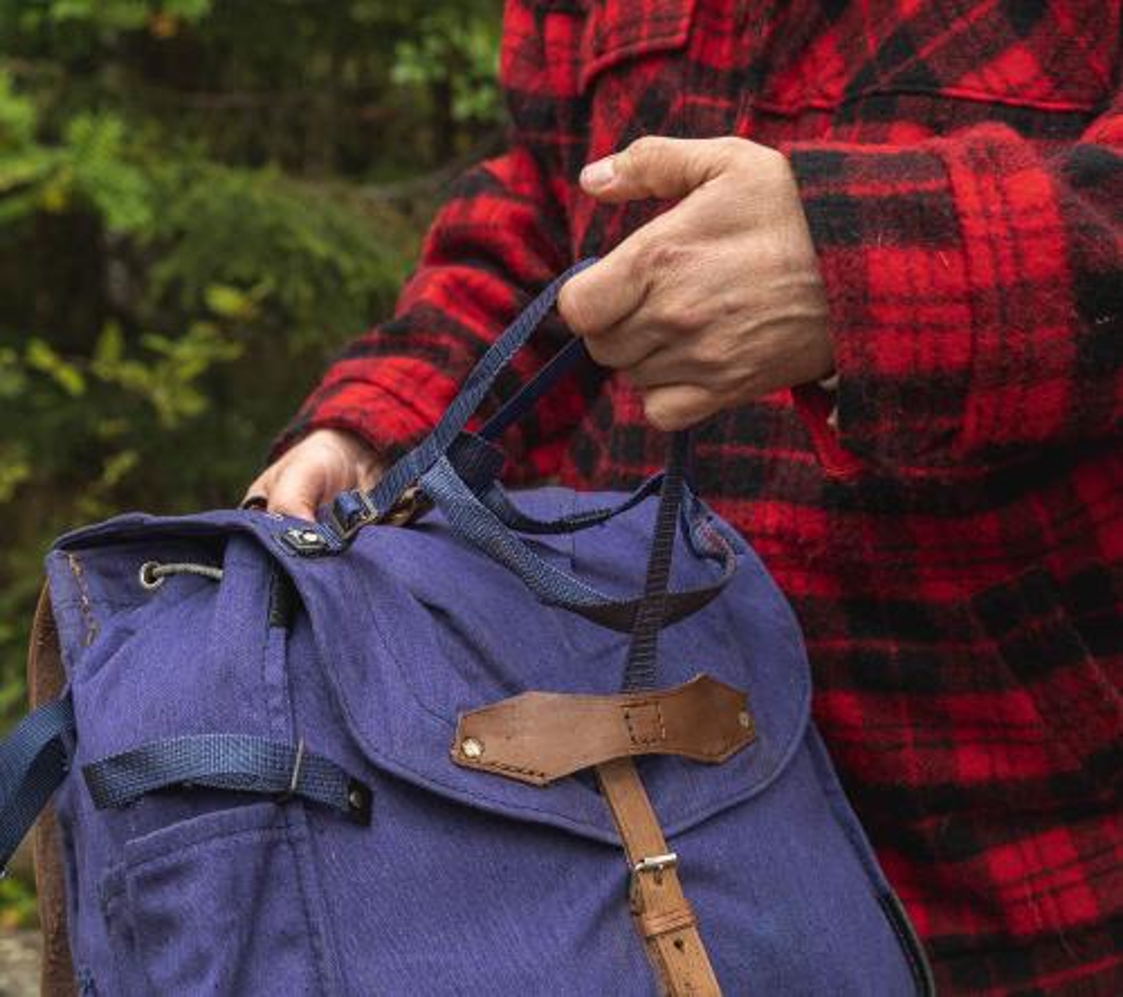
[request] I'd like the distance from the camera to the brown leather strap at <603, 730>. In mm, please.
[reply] 940mm
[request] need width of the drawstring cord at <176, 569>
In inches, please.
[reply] 0.2in
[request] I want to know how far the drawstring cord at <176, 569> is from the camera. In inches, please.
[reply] 38.5in
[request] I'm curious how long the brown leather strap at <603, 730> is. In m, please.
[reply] 0.118m
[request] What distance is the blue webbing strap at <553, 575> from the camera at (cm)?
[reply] 95.4cm
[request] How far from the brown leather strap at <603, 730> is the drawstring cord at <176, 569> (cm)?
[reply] 19.0cm
